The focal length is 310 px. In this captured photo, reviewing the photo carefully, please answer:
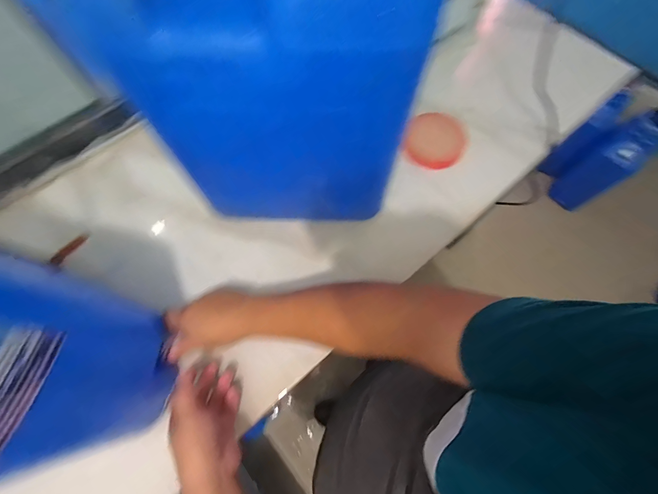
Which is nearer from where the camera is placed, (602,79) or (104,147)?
(104,147)

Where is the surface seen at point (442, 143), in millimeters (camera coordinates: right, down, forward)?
(239, -218, 652)

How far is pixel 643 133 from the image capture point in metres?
1.327

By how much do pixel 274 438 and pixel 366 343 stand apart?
1176mm

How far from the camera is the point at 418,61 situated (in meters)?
0.286

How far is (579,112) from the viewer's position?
103.0cm

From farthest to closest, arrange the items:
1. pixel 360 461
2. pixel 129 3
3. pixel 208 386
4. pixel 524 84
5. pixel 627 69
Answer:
1. pixel 627 69
2. pixel 524 84
3. pixel 208 386
4. pixel 360 461
5. pixel 129 3

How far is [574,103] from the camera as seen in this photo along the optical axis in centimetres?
101.3

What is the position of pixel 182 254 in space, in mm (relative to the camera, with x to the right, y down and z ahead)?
(-271, 14, 572)

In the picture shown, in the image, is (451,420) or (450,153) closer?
(451,420)

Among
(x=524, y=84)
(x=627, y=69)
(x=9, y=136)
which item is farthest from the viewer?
(x=627, y=69)

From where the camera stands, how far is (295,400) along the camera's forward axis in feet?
4.202

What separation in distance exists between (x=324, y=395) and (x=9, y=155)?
3.876 feet

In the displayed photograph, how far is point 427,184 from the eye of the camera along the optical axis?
0.663m

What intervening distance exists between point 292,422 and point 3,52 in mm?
1340

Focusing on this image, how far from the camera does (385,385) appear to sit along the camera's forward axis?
40.6 centimetres

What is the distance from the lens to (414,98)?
328 millimetres

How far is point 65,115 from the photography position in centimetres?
55.4

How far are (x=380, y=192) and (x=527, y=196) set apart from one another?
593mm

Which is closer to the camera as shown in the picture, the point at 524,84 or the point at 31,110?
the point at 31,110

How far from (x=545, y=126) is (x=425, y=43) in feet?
1.778

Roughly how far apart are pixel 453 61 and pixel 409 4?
2.109 feet

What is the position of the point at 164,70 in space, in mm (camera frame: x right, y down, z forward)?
(-154, -166, 290)
